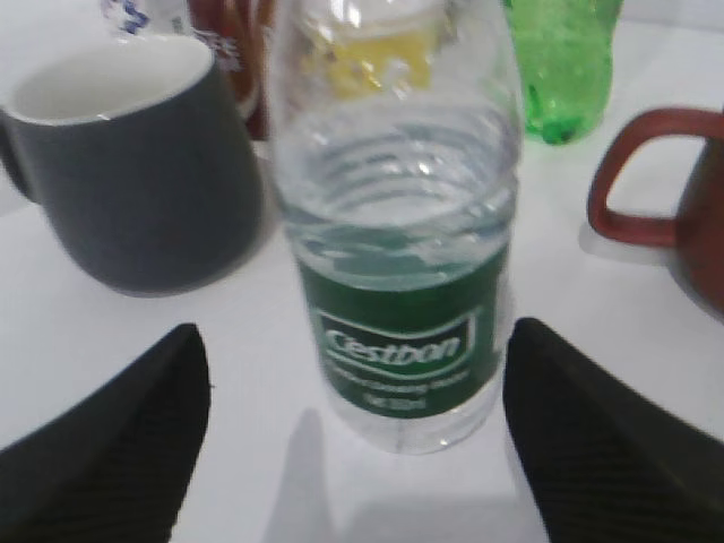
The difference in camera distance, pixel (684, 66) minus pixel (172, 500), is 233mm.
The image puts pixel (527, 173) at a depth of 250mm.
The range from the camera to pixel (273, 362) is 192mm.
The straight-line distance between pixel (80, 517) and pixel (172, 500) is 35mm.
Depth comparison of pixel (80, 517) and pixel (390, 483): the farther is pixel (390, 483).
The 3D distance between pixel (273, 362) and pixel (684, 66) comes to 304mm.
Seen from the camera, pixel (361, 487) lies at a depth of 156mm.
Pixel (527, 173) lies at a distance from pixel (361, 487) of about 156mm.
